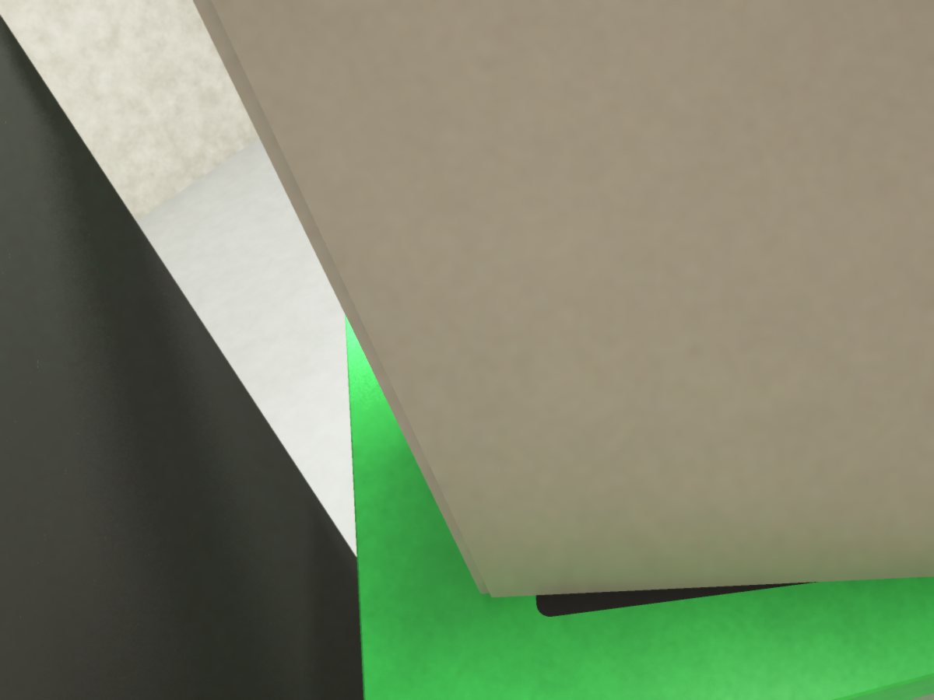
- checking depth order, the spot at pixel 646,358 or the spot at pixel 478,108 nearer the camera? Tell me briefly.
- Should be the spot at pixel 478,108.
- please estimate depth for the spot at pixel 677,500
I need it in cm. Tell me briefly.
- Its depth is about 48.7 centimetres.
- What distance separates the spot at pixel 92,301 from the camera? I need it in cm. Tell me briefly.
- 85.6 centimetres, roughly.
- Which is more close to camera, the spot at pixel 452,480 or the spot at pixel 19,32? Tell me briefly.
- The spot at pixel 452,480.
